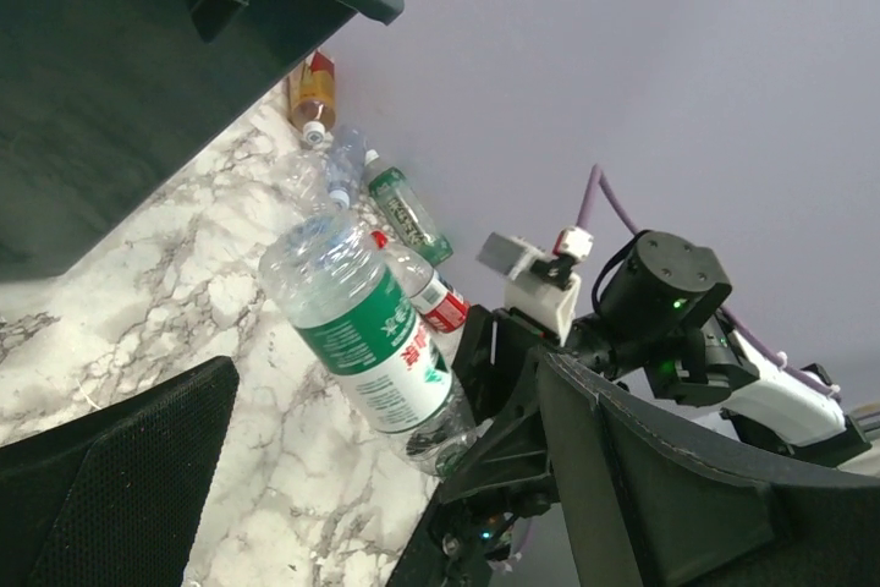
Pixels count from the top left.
Going 200 mm along the direction the fingers point: short of the green label at (357, 339) still? Answer yes or no.
no
Would the gripper have to move left or right to meet the green label at (357, 339)? Tell me briefly.
Confirmed: left.
